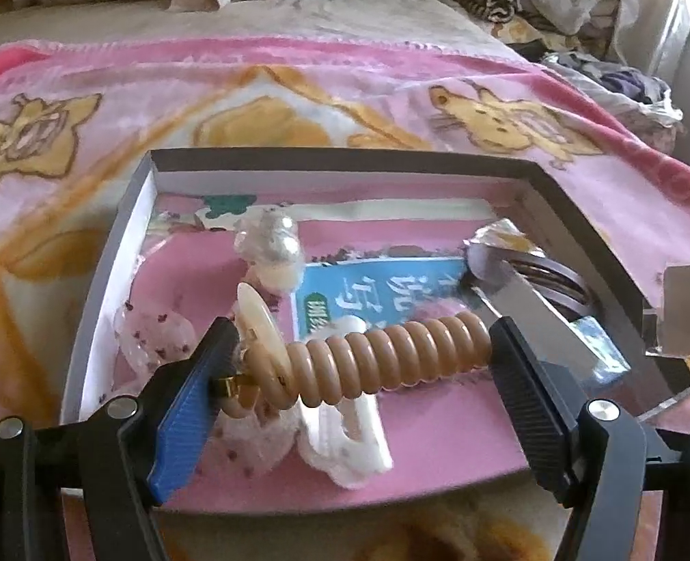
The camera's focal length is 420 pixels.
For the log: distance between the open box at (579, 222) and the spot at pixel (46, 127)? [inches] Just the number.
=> 19.4
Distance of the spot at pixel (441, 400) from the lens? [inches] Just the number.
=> 7.9
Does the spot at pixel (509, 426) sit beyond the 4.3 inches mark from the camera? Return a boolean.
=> true
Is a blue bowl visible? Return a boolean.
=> false
